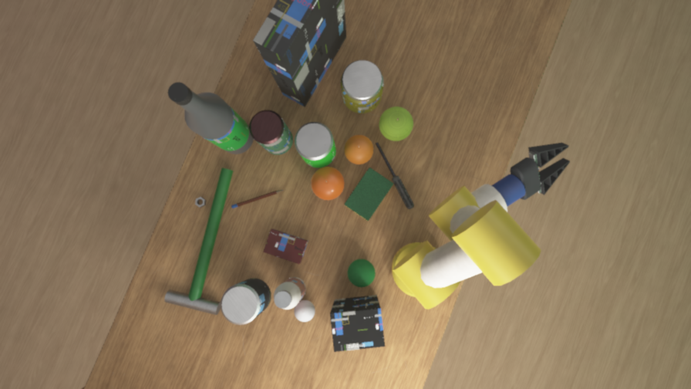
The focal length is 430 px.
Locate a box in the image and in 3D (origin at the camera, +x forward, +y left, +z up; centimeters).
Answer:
[285,246], at (87.4, 12.2, -10.7)

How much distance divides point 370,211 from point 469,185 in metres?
0.22

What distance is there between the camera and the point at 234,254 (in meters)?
0.90

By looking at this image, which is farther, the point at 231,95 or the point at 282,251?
the point at 231,95

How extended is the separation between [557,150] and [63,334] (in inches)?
76.50

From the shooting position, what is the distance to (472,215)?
2.118ft

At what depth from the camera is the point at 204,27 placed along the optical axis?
1849 millimetres

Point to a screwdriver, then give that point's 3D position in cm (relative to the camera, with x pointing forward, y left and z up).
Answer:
(398, 183), at (89.0, -11.0, 2.3)

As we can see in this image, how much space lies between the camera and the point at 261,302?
31.40 inches

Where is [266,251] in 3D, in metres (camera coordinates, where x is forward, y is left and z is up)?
(0.874, 0.162, -0.116)

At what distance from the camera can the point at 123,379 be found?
0.89 metres

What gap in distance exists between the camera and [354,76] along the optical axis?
2.725ft

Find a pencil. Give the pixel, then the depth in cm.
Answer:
[255, 198], 90.6 cm

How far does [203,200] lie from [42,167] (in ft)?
4.44

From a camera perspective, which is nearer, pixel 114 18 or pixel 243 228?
pixel 243 228

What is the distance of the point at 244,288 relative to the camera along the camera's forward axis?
788 mm

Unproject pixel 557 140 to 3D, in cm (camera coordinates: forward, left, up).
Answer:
(176.2, -87.7, 22.1)

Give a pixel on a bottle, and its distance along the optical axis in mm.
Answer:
(212, 119), 712 mm

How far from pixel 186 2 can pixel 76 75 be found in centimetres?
56.8

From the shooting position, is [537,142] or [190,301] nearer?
[190,301]

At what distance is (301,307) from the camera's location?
0.85 metres
